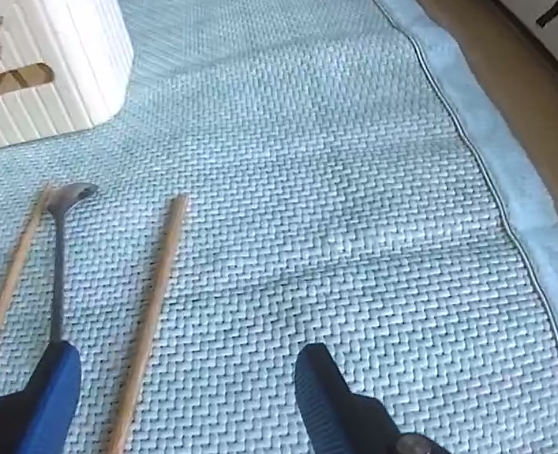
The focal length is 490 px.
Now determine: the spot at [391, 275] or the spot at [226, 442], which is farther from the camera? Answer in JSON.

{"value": "spot at [391, 275]"}

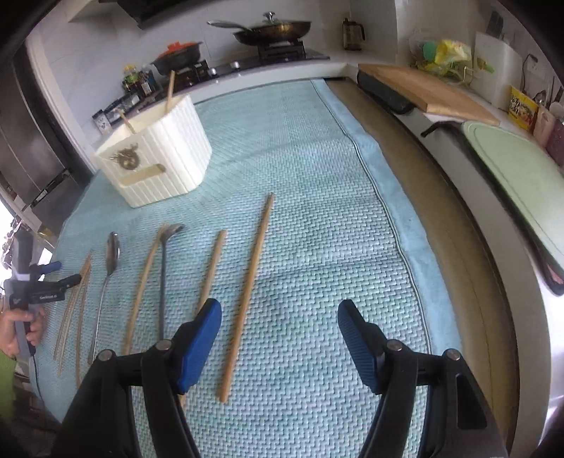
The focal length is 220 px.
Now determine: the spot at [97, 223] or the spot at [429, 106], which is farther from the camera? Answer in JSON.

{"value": "spot at [97, 223]"}

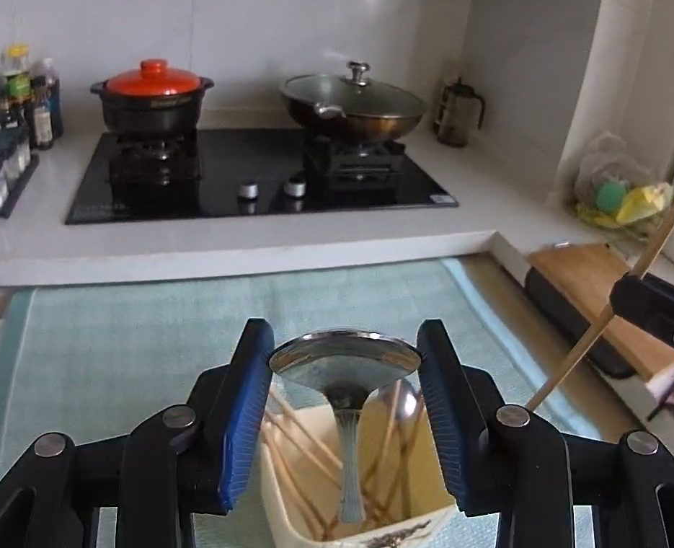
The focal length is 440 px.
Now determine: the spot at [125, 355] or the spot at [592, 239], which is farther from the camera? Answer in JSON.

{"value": "spot at [592, 239]"}

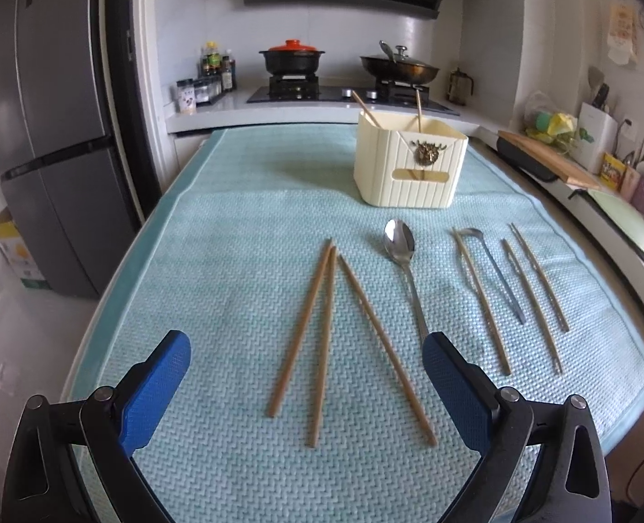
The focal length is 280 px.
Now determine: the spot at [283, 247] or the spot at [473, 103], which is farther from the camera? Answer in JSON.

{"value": "spot at [473, 103]"}

